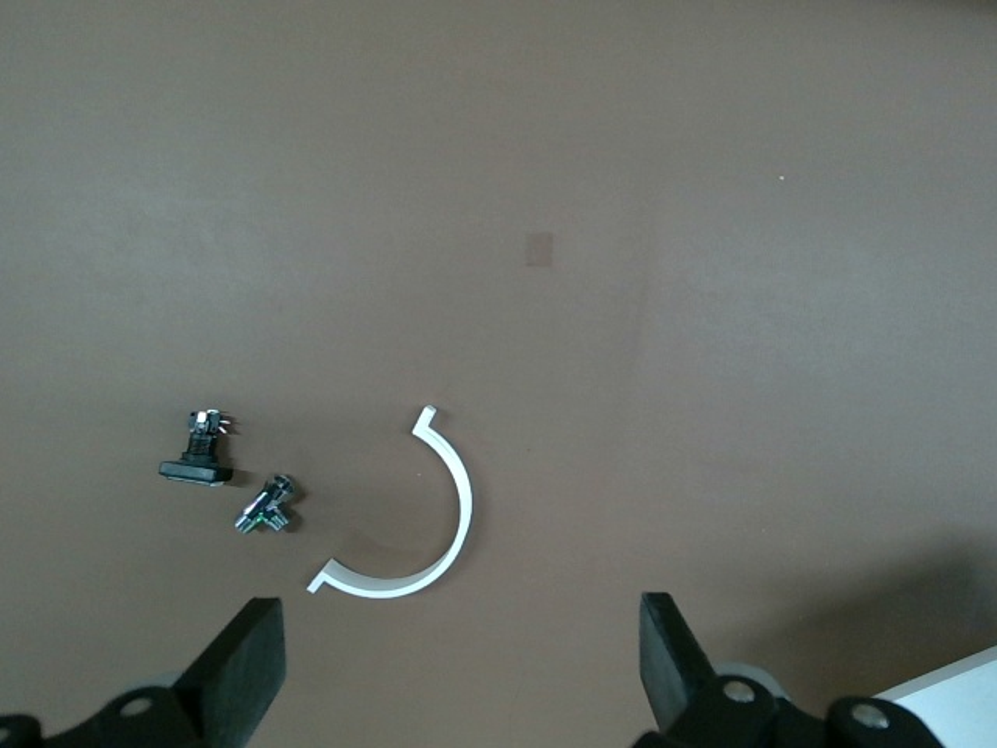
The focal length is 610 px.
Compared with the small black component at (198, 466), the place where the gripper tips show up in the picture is lower.
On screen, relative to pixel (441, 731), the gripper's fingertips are higher.
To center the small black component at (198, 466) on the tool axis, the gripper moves 253 millimeters left and 43 millimeters down.
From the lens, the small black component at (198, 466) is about 518 millimeters away.
